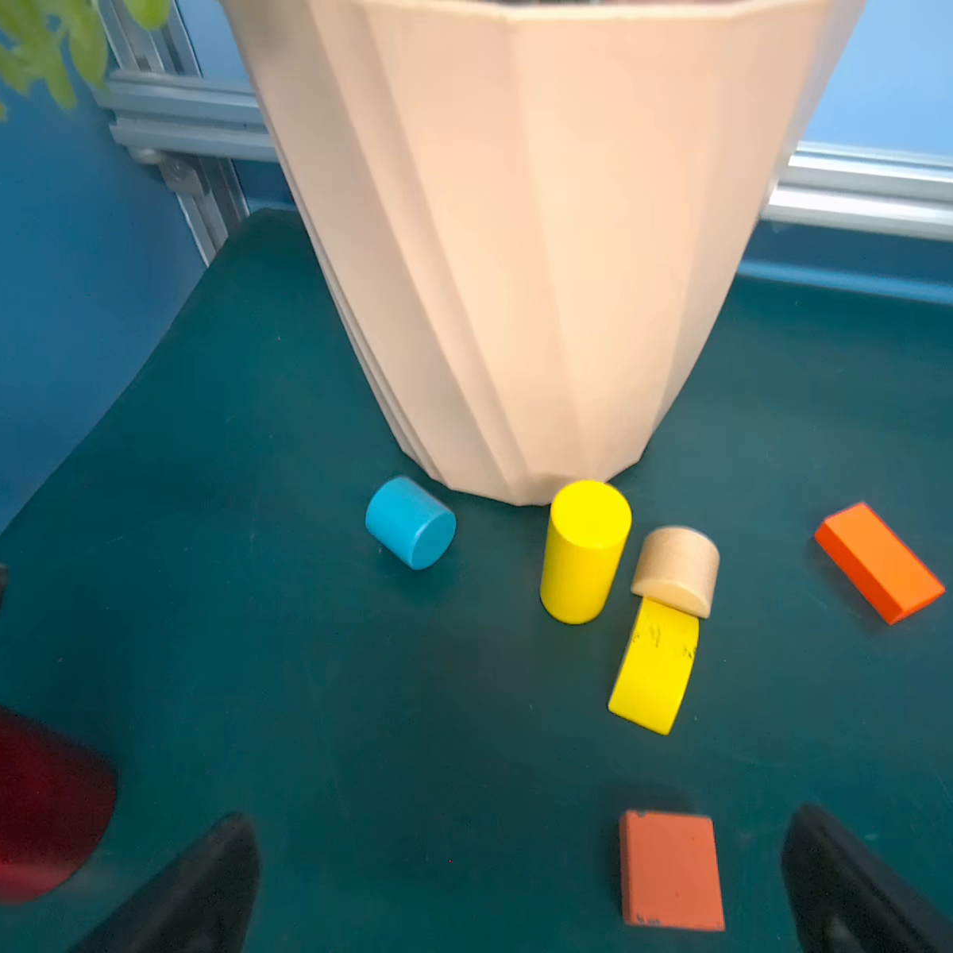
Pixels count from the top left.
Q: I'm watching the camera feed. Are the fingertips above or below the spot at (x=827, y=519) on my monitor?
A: below
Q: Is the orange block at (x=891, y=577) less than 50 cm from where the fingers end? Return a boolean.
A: true
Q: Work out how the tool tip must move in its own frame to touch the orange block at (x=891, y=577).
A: right by 16.1 cm, down by 3.9 cm and forward by 13.2 cm
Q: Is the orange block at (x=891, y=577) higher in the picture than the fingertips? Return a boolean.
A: true
